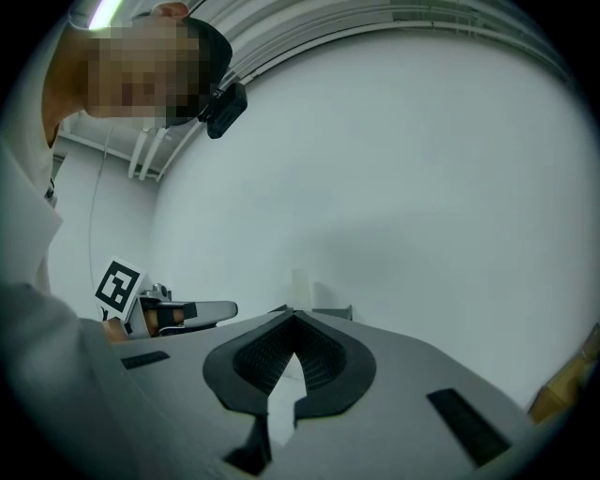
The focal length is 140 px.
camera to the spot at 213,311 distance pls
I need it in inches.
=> 5.6in
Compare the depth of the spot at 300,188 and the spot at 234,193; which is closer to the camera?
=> The spot at 300,188
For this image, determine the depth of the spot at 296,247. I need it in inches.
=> 14.3in
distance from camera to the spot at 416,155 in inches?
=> 10.1in
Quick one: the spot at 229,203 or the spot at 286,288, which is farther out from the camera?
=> The spot at 229,203
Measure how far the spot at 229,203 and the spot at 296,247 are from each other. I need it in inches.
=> 14.0in
